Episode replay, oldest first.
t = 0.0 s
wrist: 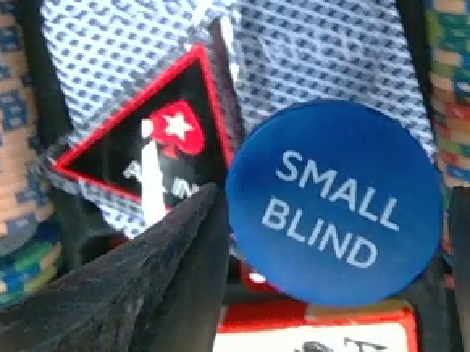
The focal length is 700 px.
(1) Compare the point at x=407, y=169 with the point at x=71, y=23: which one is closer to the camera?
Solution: point at x=407, y=169
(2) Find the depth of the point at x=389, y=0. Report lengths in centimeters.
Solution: 17.1
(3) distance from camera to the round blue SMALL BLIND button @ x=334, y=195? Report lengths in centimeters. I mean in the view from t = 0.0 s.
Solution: 14.7
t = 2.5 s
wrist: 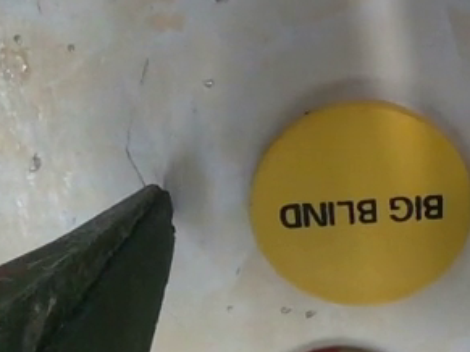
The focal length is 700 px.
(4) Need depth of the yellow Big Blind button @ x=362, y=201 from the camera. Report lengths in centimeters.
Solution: 14.7
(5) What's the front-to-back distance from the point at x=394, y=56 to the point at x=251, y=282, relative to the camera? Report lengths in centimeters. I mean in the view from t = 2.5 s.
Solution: 2.8
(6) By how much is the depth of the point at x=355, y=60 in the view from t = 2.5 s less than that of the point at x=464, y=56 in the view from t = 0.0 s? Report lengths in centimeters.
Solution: 2.4
